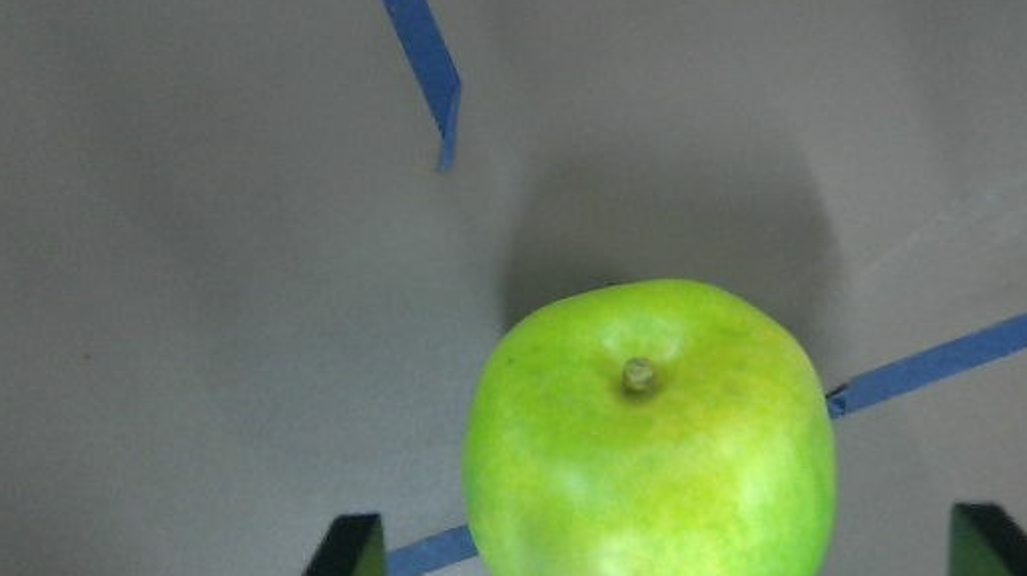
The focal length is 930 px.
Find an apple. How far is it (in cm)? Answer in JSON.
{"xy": [653, 455], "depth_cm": 17.9}
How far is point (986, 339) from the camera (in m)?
0.247
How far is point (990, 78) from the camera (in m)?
0.231
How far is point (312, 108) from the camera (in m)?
0.228
